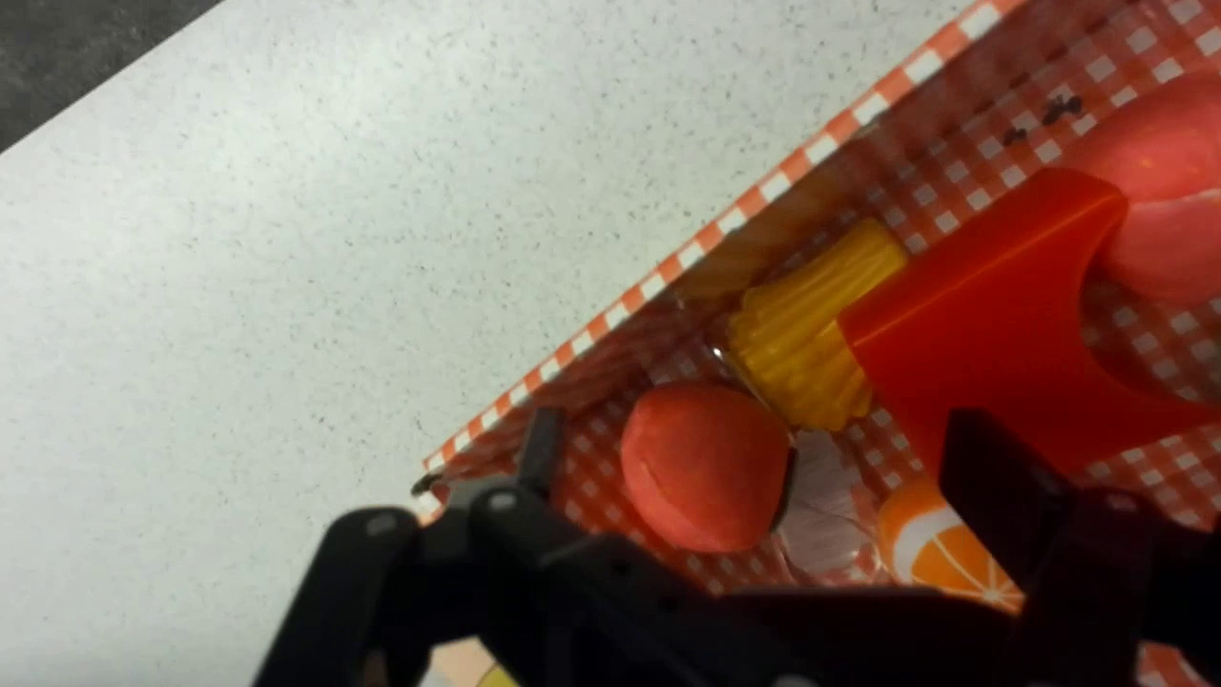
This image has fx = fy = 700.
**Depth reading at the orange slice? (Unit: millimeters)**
203

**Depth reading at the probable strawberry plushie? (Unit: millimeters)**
191

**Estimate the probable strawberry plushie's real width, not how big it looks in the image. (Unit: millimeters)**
48

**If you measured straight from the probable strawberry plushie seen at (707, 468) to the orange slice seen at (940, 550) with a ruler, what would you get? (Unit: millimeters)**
75

